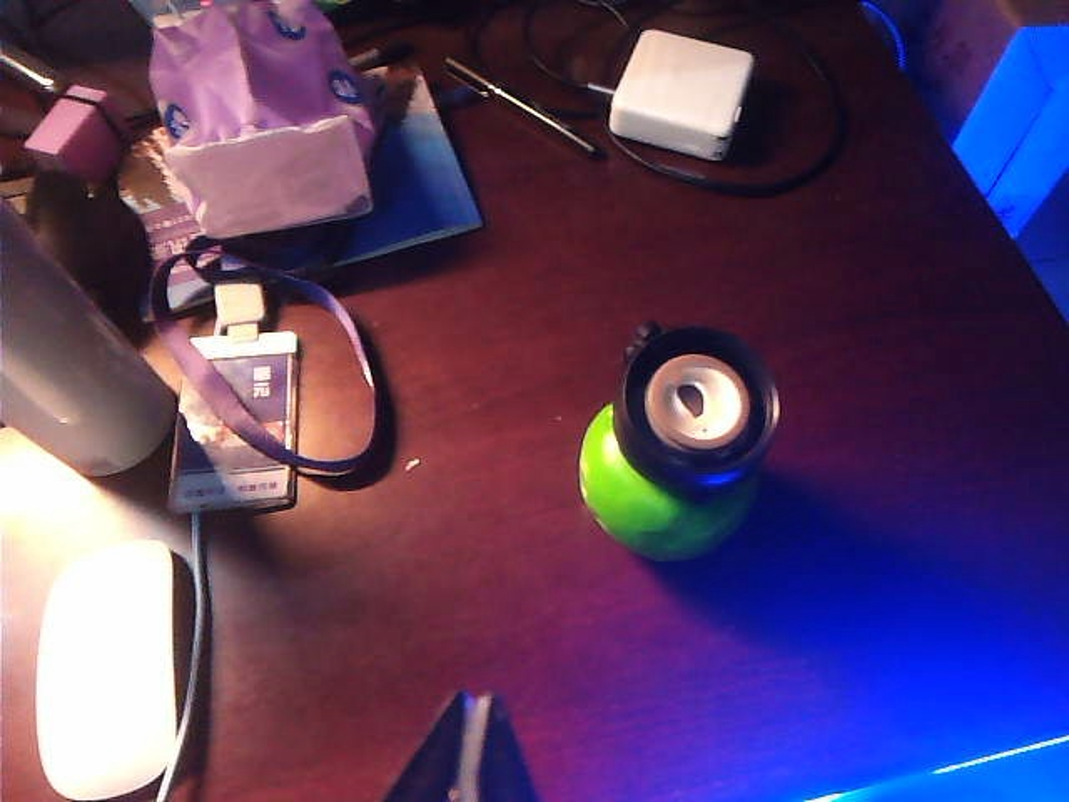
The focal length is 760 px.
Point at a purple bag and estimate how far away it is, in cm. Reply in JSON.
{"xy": [269, 116], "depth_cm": 39.5}
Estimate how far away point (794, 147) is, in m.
0.505
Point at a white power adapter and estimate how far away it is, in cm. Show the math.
Position in the image: (677, 101)
Edge pixels: (621, 77), (741, 109)
Size in the image = √((741 - 621)² + (109 - 77)²) = 124 px
Real size ≈ 8.0 cm
Distance = focal length · real size / size in the image = 760 · 8.0 / 124 = 49.0 cm
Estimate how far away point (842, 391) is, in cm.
41.8
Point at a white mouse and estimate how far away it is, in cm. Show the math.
Position in the image: (106, 652)
Edge pixels: (37, 670), (174, 670)
Size in the image = 174 - 37 = 137 px
Real size ≈ 6.2 cm
Distance = focal length · real size / size in the image = 760 · 6.2 / 137 = 34.4 cm
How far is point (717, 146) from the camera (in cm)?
48.5
